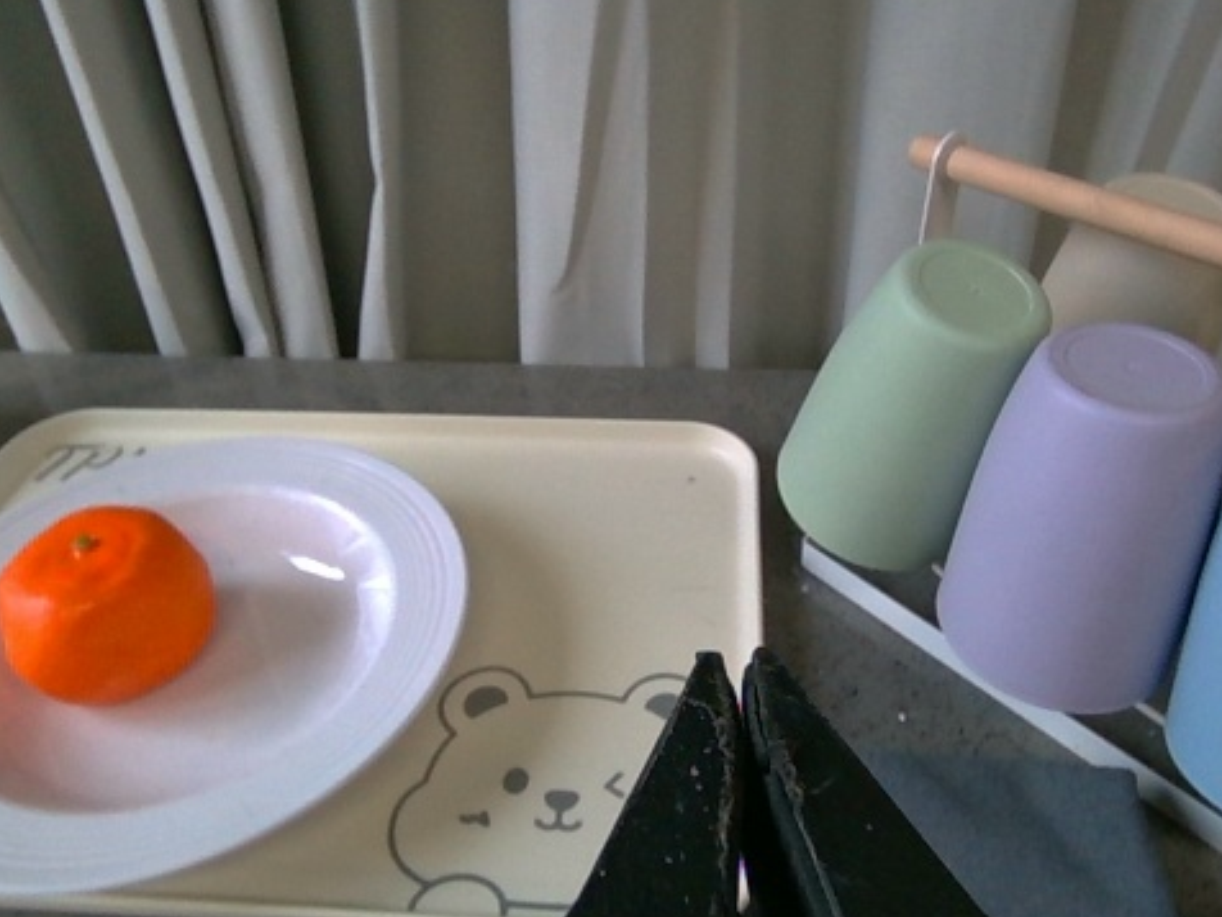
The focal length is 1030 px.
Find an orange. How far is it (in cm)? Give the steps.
Pixel: (103, 604)
Endpoints: (61, 520), (146, 690)
Size in the image = √((146 - 61)² + (690 - 520)²) = 190 px
Actual size ≈ 7.1 cm
Distance = focal length · actual size / size in the image = 1030 · 7.1 / 190 = 38.5 cm
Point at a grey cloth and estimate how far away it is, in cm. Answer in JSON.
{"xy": [1046, 843], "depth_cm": 32.0}
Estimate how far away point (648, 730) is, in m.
0.38
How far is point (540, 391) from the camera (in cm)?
57.5
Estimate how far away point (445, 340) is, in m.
0.61
